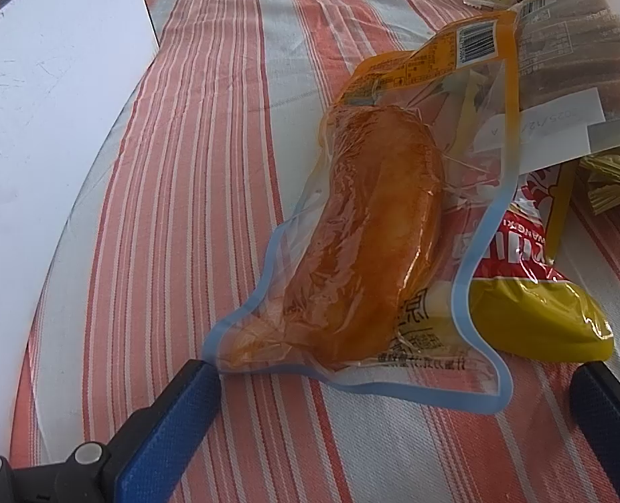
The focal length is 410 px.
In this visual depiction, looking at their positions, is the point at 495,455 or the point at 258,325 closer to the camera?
the point at 495,455

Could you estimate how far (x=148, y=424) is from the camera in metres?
0.085

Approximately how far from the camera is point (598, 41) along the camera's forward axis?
0.090 meters

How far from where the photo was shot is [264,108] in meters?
0.197

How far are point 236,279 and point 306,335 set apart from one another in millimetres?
44

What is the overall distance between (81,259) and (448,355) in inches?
5.93

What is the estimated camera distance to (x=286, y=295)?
0.117 meters

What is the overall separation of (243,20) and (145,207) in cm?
18.5

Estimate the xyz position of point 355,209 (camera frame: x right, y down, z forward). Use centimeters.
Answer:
(1.3, -1.2, 11.5)

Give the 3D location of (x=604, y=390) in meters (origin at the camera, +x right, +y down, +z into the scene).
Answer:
(0.071, 0.036, 0.078)

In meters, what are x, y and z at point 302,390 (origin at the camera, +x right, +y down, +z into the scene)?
(-0.003, 0.040, 0.114)

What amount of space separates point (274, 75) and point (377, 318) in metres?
0.167

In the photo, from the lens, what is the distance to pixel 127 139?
0.672ft

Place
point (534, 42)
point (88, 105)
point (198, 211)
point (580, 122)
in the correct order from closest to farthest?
point (580, 122)
point (534, 42)
point (198, 211)
point (88, 105)

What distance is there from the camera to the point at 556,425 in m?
0.092

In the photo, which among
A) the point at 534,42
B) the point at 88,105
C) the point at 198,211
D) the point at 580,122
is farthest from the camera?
the point at 88,105

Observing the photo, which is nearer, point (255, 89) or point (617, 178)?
point (617, 178)

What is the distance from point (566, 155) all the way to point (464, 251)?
3.7 cm

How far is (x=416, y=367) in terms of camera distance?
3.80 inches

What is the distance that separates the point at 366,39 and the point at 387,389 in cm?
21.0

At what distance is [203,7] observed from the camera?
1.019 ft

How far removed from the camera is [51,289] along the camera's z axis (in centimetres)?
15.3
